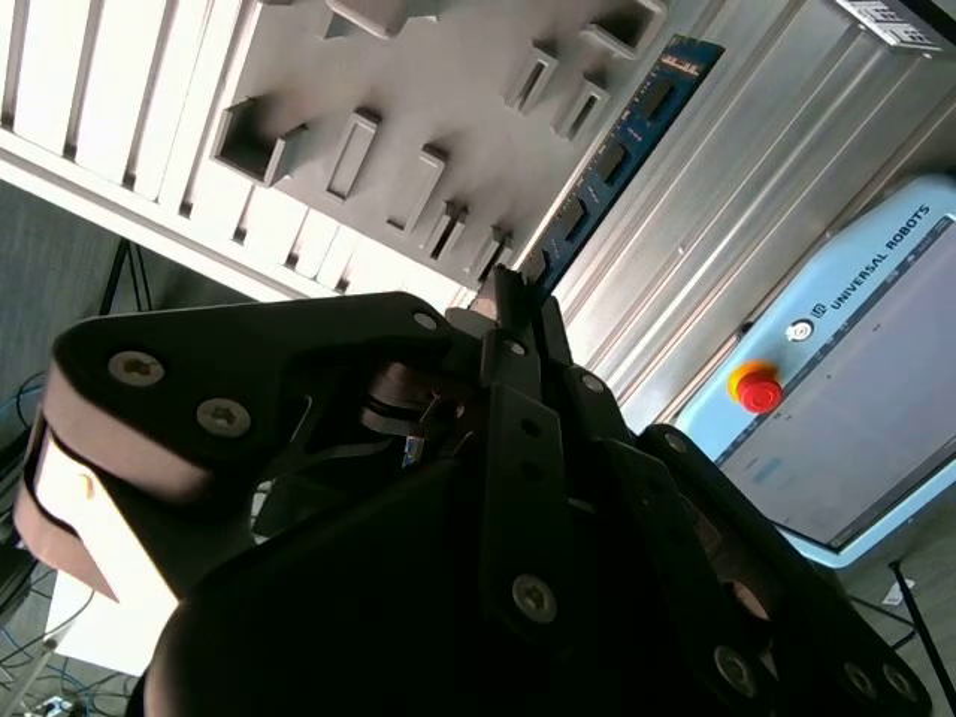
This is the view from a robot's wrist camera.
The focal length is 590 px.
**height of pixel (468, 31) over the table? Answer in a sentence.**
Measured up from the table, pixel (468, 31) is at 0.0cm.

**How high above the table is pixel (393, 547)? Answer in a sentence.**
Pixel (393, 547) is 34.3cm above the table.

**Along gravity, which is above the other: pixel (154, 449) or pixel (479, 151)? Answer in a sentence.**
Of pixel (154, 449) and pixel (479, 151), pixel (154, 449) is higher.

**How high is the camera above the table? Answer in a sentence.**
The camera is 39.2cm above the table.

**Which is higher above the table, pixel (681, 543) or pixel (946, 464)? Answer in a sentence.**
The one that's higher is pixel (681, 543).

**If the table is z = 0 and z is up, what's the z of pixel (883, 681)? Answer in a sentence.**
Pixel (883, 681) is 34.6cm above the table.

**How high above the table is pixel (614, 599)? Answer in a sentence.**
Pixel (614, 599) is 34.1cm above the table.

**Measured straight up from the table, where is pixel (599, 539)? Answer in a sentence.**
Relative to the table, the height of pixel (599, 539) is 32.9cm.

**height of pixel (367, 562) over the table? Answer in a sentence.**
Relative to the table, the height of pixel (367, 562) is 34.7cm.

